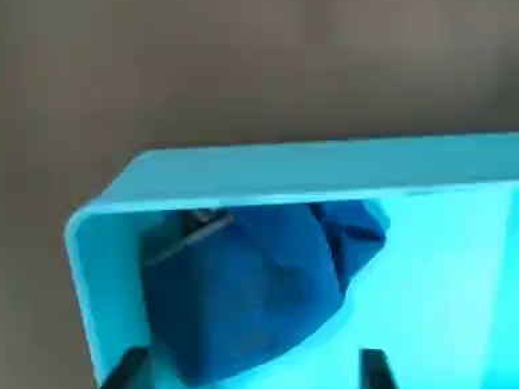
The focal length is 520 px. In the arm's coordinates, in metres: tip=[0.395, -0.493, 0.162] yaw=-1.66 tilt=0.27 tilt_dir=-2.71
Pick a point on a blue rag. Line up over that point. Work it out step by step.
Blue rag: at (254, 280)
Going straight down, the gripper lands at: (239, 206)
Gap right in the image ≈ 0.007 m
Gap up in the image ≈ -0.049 m
Image right, in the arm's axes = (cos(yaw), sin(yaw)) = (cos(-1.66), sin(-1.66)) = (-0.089, -0.996)
Image up, in the arm's axes = (-sin(yaw), cos(yaw)) = (0.996, -0.089)
Move = gap right × image right + gap up × image up = 0.007 × (-0.089, -0.996) + (-0.049) × (0.996, -0.089) = (-0.049, -0.003) m
Target = tip + move = (0.395, -0.493) + (-0.049, -0.003) = (0.346, -0.496) m
Distance to move = √((-0.049)² + (-0.003)²) = 0.049 m
Already lined up (within 0.02 m)? 0.049 ≥ 0.02, so no
